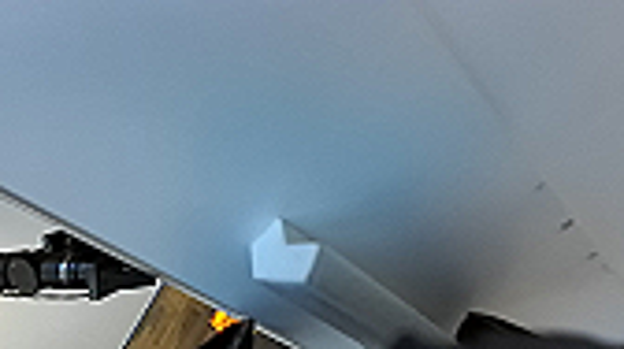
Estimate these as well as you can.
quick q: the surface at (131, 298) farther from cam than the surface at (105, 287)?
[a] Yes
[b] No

a

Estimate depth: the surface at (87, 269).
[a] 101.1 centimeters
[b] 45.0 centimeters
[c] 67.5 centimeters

b

